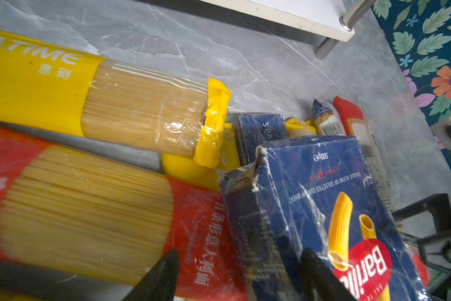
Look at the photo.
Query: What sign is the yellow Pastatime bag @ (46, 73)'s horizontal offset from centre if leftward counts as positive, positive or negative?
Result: positive
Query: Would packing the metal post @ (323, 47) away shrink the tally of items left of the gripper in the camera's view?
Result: no
